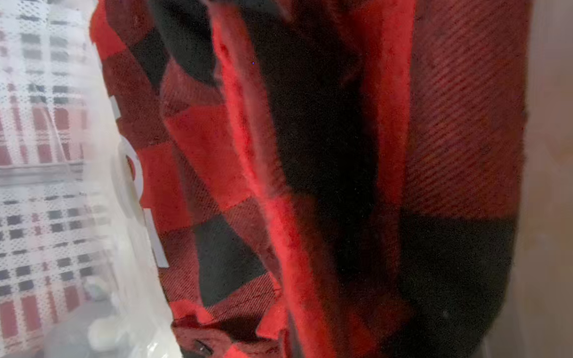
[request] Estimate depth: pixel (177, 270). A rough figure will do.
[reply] 16 centimeters
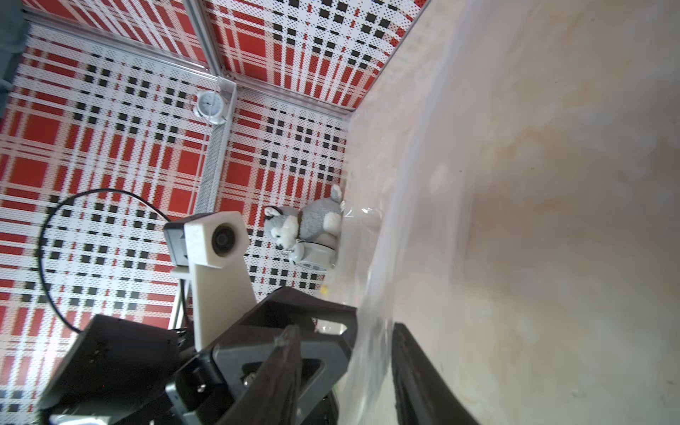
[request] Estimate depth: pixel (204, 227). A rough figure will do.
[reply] 16 centimeters
